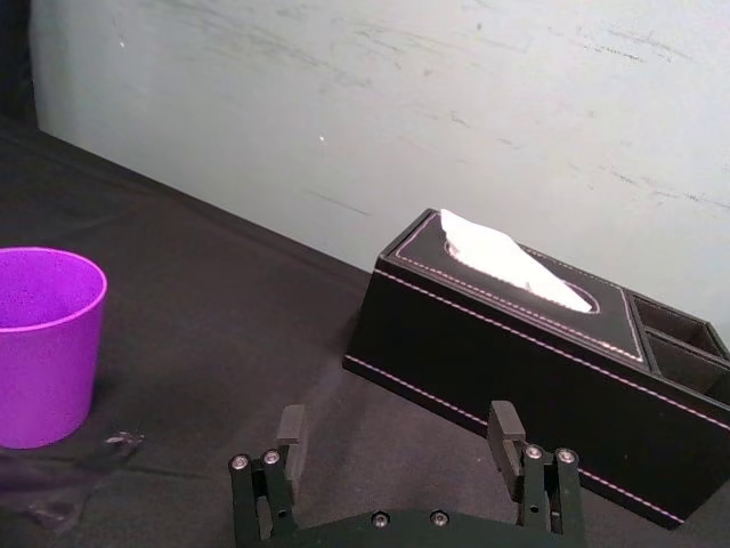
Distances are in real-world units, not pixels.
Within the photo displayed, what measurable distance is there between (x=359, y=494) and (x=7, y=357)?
0.578 ft

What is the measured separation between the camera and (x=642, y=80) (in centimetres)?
51.6

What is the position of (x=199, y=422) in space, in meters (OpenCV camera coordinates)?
(-0.097, 0.080, 0.254)

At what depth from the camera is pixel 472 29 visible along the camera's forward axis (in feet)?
1.84

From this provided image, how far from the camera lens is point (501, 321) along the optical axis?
267mm

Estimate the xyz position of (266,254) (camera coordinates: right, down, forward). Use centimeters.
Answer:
(-9.9, -2.6, 43.3)

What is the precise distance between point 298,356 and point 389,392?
7.0cm

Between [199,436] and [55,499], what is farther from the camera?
[199,436]

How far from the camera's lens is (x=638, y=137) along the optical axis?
0.54m

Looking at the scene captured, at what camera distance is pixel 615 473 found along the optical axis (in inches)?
10.92

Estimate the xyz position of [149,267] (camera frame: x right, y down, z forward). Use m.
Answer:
(-0.179, -0.011, 0.365)

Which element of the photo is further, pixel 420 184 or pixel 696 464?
pixel 420 184

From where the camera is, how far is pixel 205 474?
9.02 inches

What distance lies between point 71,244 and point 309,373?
22.7 centimetres

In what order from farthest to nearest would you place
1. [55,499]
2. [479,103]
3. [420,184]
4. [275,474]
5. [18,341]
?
[420,184] > [479,103] > [55,499] > [18,341] > [275,474]

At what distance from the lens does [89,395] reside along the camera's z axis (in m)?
0.23

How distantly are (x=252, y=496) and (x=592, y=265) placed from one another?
0.59 metres

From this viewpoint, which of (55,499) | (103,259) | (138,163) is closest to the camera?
(55,499)

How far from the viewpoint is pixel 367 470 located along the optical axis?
0.845ft

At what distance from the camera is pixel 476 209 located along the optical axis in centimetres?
64.6

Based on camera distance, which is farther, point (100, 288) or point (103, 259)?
point (103, 259)

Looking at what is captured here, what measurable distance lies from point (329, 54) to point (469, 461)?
22.81 inches

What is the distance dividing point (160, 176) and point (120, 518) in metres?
0.76
